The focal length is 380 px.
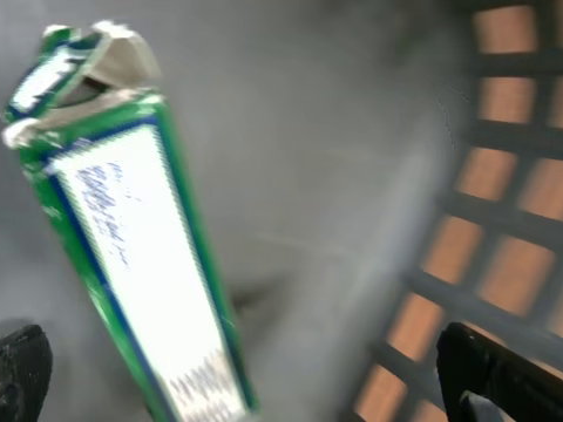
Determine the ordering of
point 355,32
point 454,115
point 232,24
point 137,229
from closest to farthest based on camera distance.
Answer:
point 137,229
point 232,24
point 355,32
point 454,115

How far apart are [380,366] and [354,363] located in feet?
0.038

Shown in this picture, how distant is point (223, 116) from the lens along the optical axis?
0.360 feet

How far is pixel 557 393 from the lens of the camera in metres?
0.069

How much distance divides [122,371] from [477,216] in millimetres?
137

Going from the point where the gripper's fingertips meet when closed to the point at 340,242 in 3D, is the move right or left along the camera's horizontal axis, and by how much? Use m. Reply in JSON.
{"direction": "right", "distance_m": 0.033}

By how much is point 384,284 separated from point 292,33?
4.27 inches

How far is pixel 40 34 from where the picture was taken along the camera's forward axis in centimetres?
7.9

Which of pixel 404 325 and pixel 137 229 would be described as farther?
pixel 404 325

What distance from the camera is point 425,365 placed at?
154mm

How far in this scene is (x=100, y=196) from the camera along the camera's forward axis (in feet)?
0.232

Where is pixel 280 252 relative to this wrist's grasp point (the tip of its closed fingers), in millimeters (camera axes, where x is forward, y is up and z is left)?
(44, 19, -10)

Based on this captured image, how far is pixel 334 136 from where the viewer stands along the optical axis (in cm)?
13.6

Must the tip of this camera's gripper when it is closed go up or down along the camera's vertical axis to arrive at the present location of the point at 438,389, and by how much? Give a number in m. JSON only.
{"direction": "down", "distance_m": 0.034}

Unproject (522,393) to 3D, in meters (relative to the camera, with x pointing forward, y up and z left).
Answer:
(0.072, -0.033, -0.043)

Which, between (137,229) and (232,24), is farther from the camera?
(232,24)

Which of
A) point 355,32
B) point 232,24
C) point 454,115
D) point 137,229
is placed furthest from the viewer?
point 454,115

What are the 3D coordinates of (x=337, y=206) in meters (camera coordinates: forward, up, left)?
(0.147, 0.002, -0.021)

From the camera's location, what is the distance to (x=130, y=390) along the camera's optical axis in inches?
4.70

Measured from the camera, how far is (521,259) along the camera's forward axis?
0.455ft

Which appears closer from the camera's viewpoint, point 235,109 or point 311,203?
point 235,109

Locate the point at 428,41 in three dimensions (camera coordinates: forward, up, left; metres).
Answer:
(0.139, 0.060, -0.052)

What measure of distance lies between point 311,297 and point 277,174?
0.056m

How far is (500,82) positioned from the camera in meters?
0.141

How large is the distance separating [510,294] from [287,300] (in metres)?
0.078

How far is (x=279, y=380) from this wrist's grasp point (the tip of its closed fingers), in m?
0.075

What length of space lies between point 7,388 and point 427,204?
15.1 centimetres
